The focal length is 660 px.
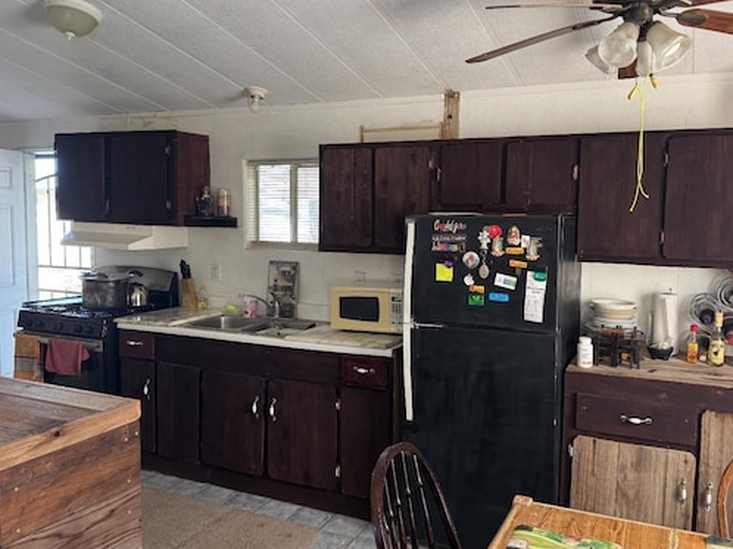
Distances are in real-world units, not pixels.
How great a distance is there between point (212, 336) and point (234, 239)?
90 centimetres

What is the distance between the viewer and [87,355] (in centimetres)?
406

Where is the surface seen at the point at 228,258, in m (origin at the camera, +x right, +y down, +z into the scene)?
(-0.93, -0.11, 4.50)

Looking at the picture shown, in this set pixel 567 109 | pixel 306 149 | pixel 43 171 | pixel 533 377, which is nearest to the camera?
pixel 533 377

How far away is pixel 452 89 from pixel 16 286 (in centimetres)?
392

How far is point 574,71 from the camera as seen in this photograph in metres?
3.25

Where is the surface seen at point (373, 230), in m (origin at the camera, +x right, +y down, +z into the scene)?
(0.04, -0.24, 3.63)

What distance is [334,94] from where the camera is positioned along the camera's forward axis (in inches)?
153

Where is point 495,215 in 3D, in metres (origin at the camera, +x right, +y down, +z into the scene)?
(0.59, -0.27, 3.04)

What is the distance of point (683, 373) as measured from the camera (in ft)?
9.41

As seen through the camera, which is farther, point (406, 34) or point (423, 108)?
point (423, 108)

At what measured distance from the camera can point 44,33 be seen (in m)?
3.44

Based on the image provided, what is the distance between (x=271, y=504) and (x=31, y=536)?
2.02 metres

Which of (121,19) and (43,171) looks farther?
(43,171)

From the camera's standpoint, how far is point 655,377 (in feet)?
9.22

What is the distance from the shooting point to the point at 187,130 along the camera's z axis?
4.56m

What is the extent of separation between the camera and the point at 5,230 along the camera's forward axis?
529 cm

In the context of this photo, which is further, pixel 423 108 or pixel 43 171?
pixel 43 171

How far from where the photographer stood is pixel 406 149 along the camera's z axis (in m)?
3.52

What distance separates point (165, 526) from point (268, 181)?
2.16 m

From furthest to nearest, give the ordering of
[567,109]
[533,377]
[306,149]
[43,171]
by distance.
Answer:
[43,171]
[306,149]
[567,109]
[533,377]

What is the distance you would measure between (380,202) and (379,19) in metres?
0.99

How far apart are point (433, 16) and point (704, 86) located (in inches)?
54.2
